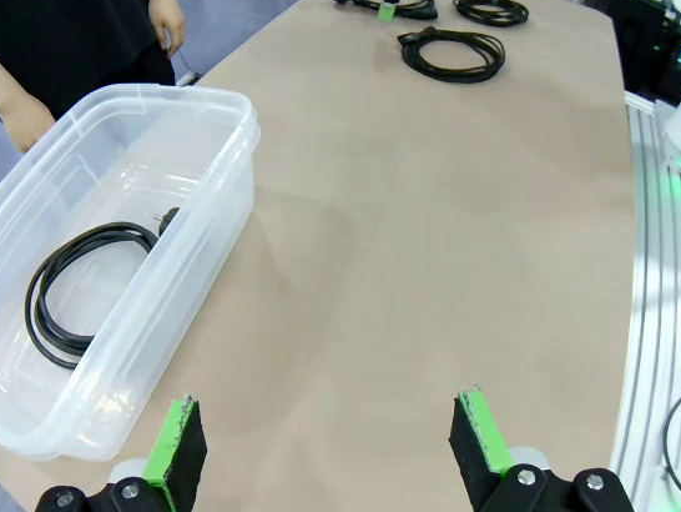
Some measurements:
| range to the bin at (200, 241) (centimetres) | 32.7 |
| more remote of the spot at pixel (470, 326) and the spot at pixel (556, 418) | spot at pixel (470, 326) |
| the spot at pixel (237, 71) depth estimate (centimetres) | 61.4 |
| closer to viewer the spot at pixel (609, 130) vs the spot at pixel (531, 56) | spot at pixel (609, 130) |
